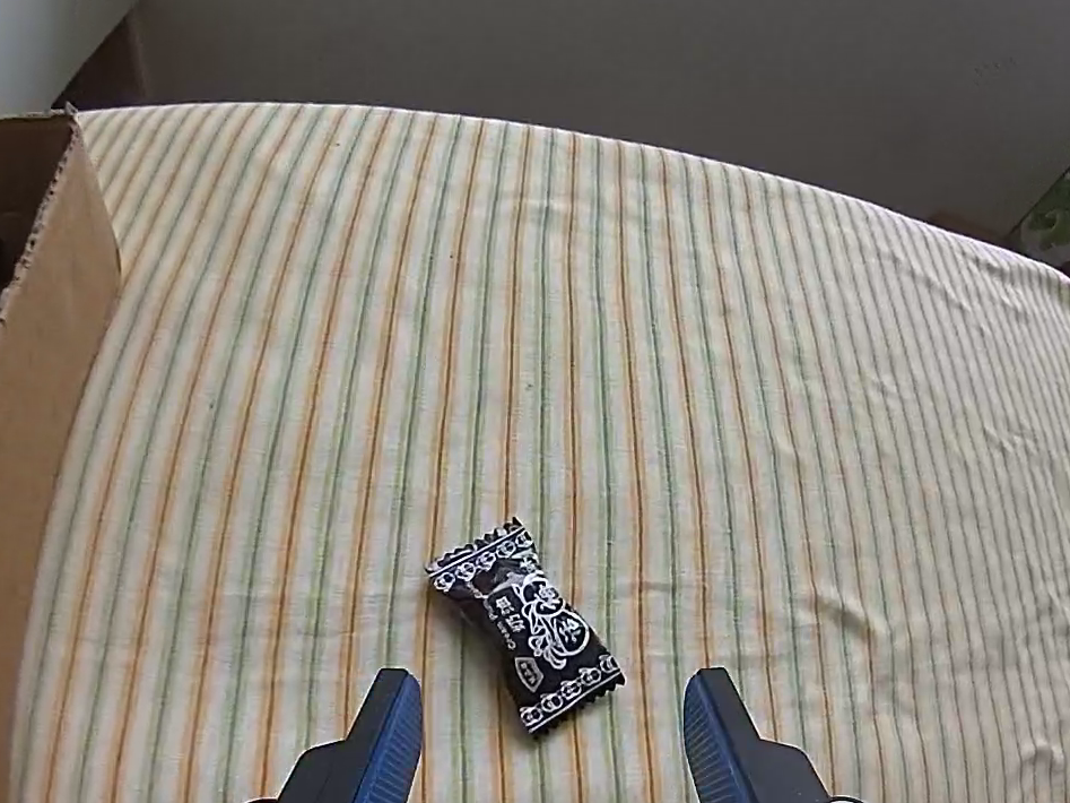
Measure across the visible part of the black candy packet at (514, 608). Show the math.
Physical size ≈ 4.7 cm
Endpoints: (471, 542), (579, 707)
Apparent size = √((579 - 471)² + (707 - 542)²) = 197 px
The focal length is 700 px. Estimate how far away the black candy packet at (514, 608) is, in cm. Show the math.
Distance from the camera = focal length × physical size / apparent size = 700 × 4.7 / 197 = 16.7 cm
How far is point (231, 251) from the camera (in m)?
0.19
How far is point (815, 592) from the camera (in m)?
0.19
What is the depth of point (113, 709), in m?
0.14
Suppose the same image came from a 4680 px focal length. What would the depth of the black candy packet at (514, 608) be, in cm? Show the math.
Distance from the camera = focal length × physical size / apparent size = 4680 × 4.7 / 197 = 111.7 cm
